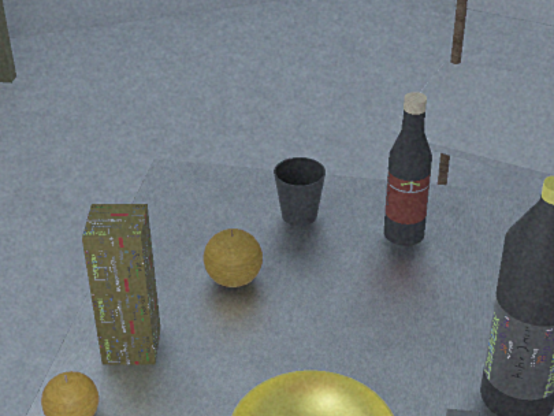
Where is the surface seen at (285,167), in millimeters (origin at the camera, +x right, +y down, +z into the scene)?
(12, -61, 1421)

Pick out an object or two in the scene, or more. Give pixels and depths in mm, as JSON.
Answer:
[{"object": "bottle", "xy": [408, 177], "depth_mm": 1309}, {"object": "cup", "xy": [304, 197], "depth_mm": 1379}, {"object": "box", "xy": [122, 282], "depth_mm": 1113}]

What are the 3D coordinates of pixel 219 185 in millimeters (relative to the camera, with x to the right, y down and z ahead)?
(-92, -36, 1507)

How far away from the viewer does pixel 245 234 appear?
1.289m

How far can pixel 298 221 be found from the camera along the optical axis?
141.3 cm

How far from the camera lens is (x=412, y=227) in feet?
4.469

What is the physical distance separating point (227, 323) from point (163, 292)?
111mm

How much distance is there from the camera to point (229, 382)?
1.171 metres

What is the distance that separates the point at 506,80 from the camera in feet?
8.034

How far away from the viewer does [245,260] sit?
4.158ft

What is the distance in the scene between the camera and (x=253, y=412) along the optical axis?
109.4cm

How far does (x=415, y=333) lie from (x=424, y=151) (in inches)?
9.78

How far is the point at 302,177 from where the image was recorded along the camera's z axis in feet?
4.712
